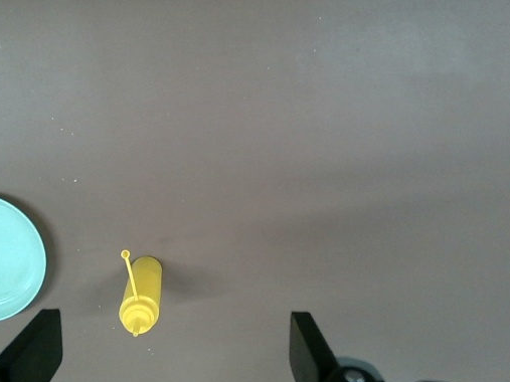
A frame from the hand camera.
Question: Does the end effector have to travel left to line up with the yellow cone-shaped squeeze bottle at [141, 300]? Yes or no?
Answer: yes

Question: Report the distance the yellow cone-shaped squeeze bottle at [141, 300] lies ahead of the fingertips along the gripper's heading.
Answer: 291 millimetres or so.

